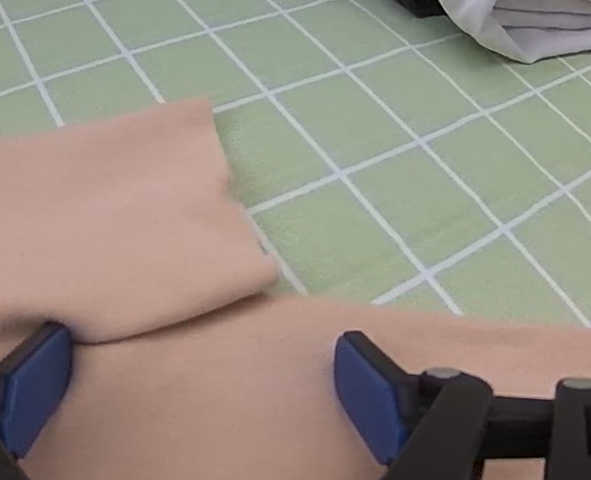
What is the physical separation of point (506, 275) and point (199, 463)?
114mm

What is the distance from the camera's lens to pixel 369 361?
0.397 ft

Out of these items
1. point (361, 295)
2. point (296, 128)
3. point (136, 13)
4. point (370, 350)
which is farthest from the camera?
point (136, 13)

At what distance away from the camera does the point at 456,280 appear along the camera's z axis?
0.194m

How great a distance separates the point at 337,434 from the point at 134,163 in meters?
0.103

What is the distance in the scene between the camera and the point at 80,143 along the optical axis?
19.4 centimetres

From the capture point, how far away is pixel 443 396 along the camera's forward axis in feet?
0.300

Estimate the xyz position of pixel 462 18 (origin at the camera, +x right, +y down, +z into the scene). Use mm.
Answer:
(74, -93, 253)

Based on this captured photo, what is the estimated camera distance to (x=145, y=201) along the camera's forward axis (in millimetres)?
183

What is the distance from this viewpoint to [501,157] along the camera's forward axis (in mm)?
233

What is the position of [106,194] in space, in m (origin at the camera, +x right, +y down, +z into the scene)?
(-0.056, -0.013, 0.182)

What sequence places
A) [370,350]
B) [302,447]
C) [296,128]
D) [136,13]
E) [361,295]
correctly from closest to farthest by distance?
[370,350] → [302,447] → [361,295] → [296,128] → [136,13]

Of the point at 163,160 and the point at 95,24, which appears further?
the point at 95,24

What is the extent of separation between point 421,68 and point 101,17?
14.1 cm

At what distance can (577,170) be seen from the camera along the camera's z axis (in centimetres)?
23.5

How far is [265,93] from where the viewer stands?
0.235 metres

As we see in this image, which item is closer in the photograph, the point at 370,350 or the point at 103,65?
the point at 370,350

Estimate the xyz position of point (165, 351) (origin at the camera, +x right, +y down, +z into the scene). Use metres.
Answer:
(-0.033, 0.029, 0.159)

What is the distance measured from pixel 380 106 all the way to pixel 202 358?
12.8 centimetres

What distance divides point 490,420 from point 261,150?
0.478ft

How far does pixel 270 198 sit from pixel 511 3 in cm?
16.3

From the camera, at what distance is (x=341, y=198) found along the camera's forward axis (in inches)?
8.19
